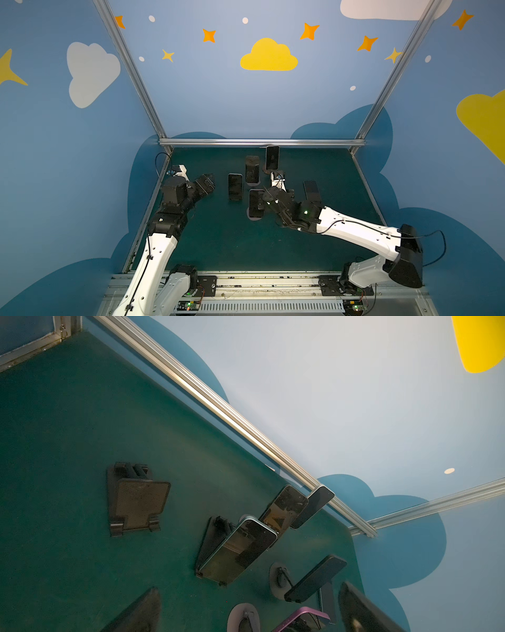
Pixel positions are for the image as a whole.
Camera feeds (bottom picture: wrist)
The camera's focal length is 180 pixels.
1. Tell me the distance from the viewpoint to the black stand at (213, 540). Measure in mm.
Somewhere near 379 millimeters.
2. Relative to my gripper, is the black stand at (213, 540) on the left or the right?
For the black stand at (213, 540), it's left.
